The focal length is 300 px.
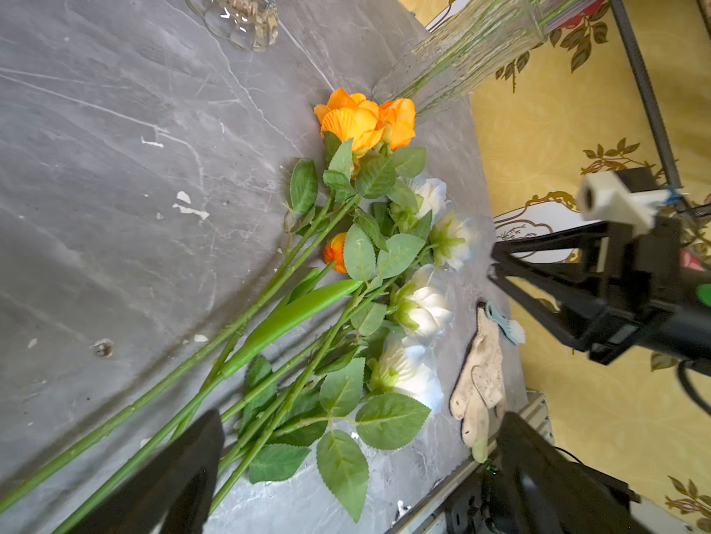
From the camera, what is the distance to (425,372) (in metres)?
0.27

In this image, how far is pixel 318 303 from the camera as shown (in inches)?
8.46

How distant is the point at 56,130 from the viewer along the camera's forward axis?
17.3cm

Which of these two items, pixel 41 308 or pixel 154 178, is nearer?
pixel 41 308

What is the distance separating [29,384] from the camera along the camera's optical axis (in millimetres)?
150

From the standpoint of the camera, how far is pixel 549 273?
0.21 m

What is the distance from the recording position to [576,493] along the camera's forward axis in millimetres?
62

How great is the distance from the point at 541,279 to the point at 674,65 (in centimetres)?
60.9

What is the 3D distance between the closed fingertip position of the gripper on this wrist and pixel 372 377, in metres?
0.20

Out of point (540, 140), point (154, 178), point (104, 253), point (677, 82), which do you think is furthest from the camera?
point (540, 140)

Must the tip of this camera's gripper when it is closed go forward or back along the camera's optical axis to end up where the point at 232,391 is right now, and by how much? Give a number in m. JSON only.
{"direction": "forward", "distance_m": 0.121}

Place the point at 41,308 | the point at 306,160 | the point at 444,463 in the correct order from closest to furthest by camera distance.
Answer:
the point at 41,308
the point at 306,160
the point at 444,463

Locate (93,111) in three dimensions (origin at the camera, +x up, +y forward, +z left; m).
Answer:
(0.093, 0.187, 0.166)

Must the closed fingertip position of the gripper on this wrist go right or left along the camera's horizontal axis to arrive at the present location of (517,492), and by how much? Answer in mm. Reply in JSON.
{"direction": "right", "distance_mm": 44}

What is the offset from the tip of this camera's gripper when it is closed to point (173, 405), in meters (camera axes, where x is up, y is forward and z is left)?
(-0.034, 0.094, 0.115)

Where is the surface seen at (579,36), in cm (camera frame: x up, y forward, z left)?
(44.8, 60.3, -46.4)

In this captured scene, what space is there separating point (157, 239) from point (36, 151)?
72 millimetres

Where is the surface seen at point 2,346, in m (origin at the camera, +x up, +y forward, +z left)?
(-0.036, 0.146, 0.172)

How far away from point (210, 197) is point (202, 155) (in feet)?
0.10

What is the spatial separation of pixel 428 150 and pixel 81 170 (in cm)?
44.9

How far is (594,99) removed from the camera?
58.3cm

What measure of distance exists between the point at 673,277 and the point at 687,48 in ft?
2.01

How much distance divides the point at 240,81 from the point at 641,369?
742mm

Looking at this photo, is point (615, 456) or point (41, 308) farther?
point (615, 456)

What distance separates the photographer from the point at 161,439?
0.553 feet

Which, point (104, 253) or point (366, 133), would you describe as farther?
point (366, 133)

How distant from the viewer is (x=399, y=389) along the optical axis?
26.9cm
